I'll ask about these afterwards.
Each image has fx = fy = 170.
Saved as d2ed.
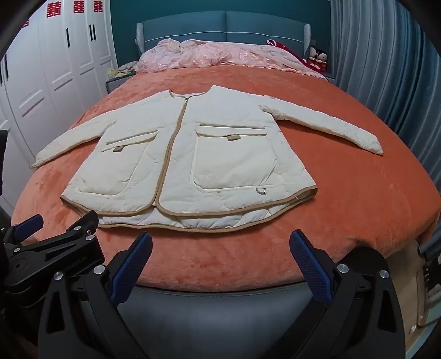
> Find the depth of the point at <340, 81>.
Roughly 131.9cm from the viewpoint.
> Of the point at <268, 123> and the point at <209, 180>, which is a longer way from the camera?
The more distant is the point at <268, 123>.
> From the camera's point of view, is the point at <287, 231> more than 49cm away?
no
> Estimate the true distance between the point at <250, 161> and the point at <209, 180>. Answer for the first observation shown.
Roughly 8.9cm in a straight line.
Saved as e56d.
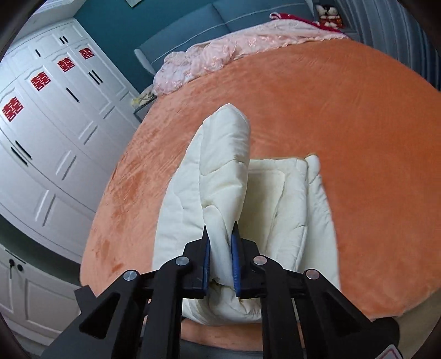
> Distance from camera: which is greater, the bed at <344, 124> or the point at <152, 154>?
The point at <152, 154>, it's more distant.
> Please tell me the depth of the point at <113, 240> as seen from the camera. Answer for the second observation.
Roughly 47.1cm.
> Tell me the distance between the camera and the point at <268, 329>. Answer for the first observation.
Maybe 17.8cm.
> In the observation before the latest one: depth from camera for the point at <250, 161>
I'd say 32.2cm.
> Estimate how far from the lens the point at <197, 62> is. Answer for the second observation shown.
Roughly 107.6cm from the viewpoint.
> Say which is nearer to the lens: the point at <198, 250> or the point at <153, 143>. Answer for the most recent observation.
The point at <198, 250> is the nearer one.
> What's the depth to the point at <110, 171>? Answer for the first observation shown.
Around 31.4cm.
